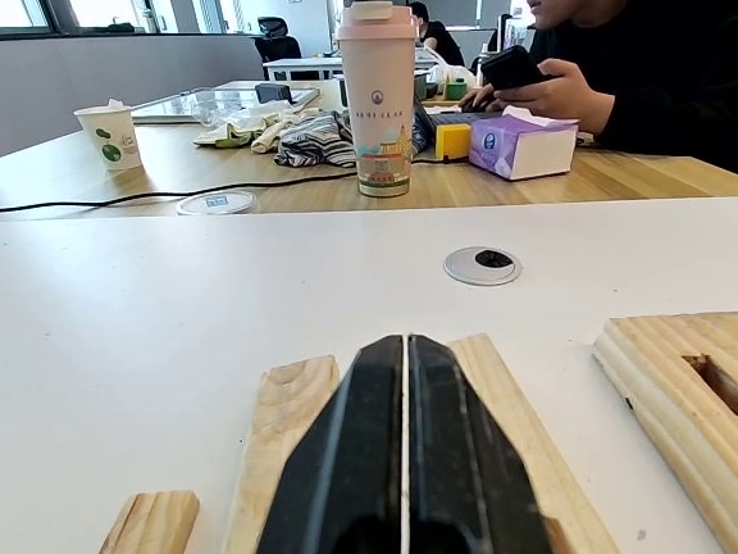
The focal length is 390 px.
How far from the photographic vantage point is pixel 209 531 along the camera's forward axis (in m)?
0.140

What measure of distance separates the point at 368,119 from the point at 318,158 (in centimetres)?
18.5

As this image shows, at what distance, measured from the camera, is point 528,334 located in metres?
0.225

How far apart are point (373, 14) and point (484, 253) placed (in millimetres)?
265

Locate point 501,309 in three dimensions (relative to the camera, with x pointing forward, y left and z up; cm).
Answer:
(24.8, -8.7, -2.2)

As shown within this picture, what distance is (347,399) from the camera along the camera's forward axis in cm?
6.9

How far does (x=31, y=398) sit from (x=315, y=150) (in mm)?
491

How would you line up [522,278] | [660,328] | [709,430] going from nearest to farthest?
[709,430], [660,328], [522,278]

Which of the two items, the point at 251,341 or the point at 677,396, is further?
the point at 251,341

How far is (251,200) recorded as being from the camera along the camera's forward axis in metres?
0.469

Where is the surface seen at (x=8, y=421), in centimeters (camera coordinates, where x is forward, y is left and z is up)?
(19.3, 17.4, -7.0)

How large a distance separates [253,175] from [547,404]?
1.664 ft

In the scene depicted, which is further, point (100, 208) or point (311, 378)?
point (100, 208)

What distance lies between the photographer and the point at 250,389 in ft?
0.656

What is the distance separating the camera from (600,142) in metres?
0.627

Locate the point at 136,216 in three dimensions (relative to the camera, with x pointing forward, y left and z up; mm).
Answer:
(434, 244, 63)

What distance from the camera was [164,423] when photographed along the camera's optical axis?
18.5 cm

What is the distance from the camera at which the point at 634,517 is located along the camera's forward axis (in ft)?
0.432

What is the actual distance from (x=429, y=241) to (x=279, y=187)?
0.263 m

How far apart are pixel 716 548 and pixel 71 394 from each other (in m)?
0.290

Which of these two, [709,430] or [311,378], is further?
[311,378]

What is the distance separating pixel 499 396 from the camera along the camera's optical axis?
0.526 ft

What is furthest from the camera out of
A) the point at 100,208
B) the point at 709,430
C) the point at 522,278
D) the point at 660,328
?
the point at 100,208
